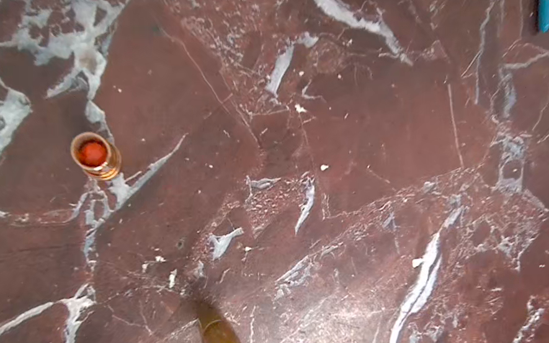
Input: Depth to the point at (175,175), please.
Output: 26.5 cm, roughly.
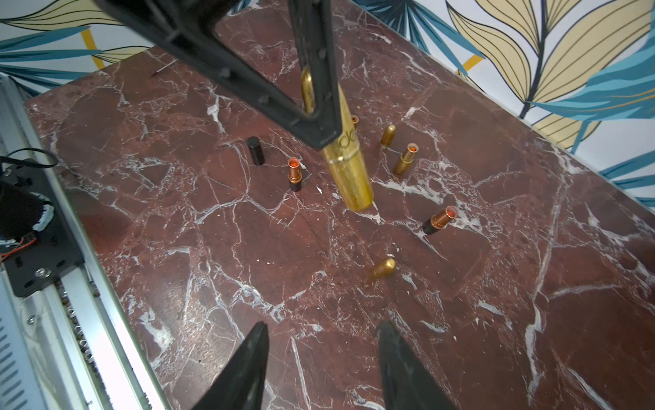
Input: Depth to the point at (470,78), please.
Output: 52.4 cm, roughly.
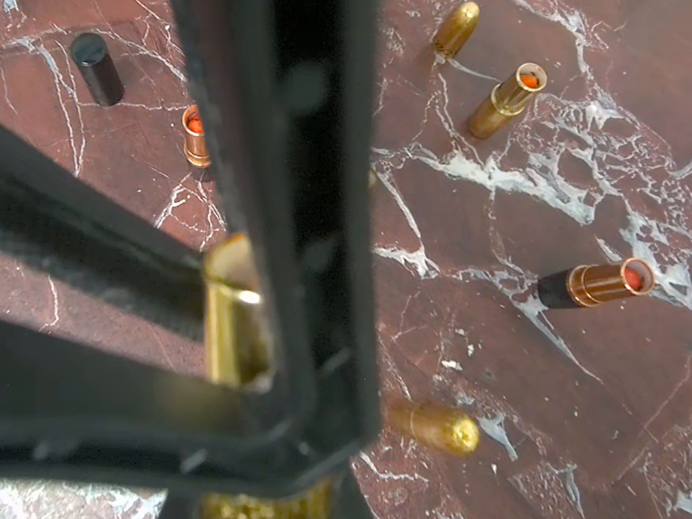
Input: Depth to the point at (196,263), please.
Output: 7.2 cm, roughly.
